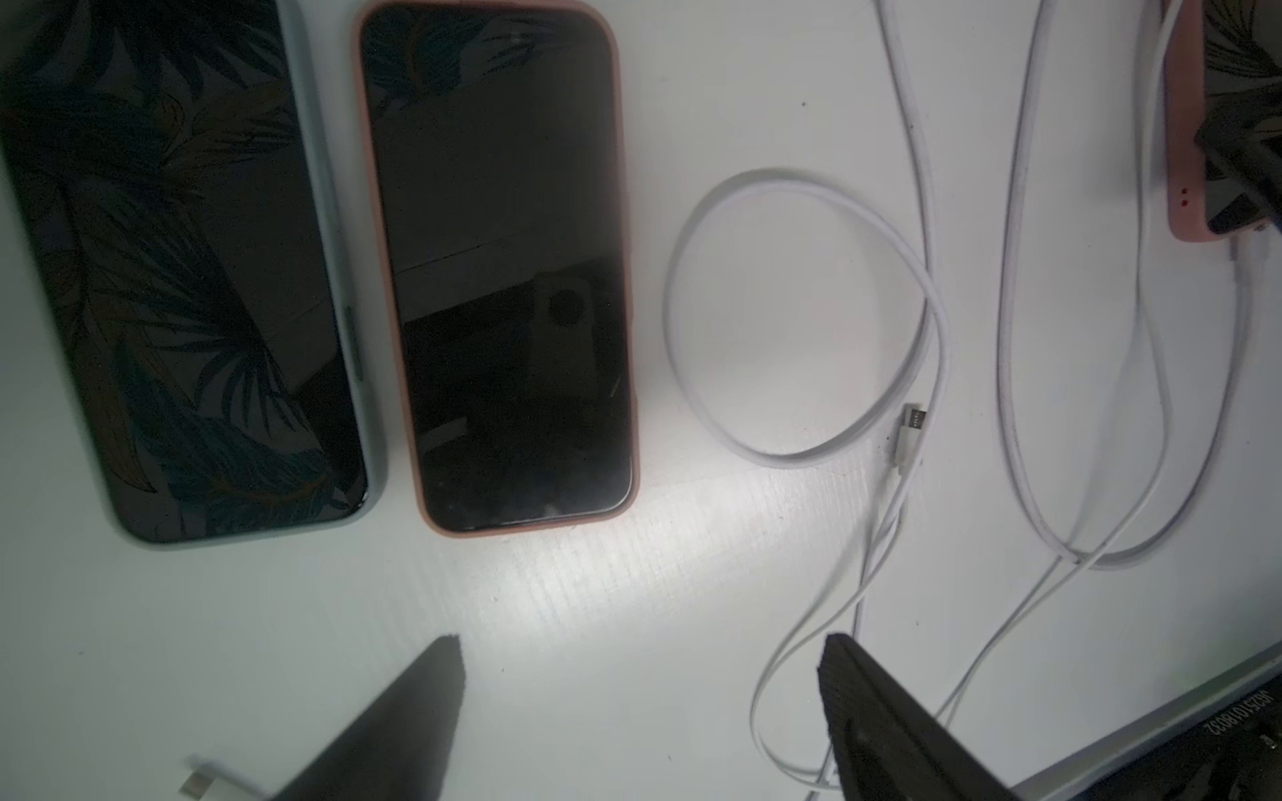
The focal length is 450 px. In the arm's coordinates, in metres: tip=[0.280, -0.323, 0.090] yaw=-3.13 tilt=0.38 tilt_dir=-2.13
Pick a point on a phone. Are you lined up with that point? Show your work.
Phone: at (487, 81)
Where the gripper would land: (601, 521)
Offset right in the picture: about -0.032 m
Offset up in the picture: about 0.128 m
Picture right, in the arm's axes = (cos(yaw), sin(yaw)) = (cos(-3.13), sin(-3.13)) = (-1.000, -0.012)
Picture up, in the arm's axes = (-sin(yaw), cos(yaw)) = (0.012, -1.000)
Move = offset right * picture right + offset up * picture up = -0.032 * (-1.000, -0.012) + 0.128 * (0.012, -1.000) = (0.034, -0.128) m
New position = tip + move = (0.280, -0.323) + (0.034, -0.128) = (0.314, -0.451) m
Distance to move = sqrt(0.034^2 + (-0.128)^2) = 0.132 m
Lined up (within 0.02 m)? 0.132 >= 0.02, so no
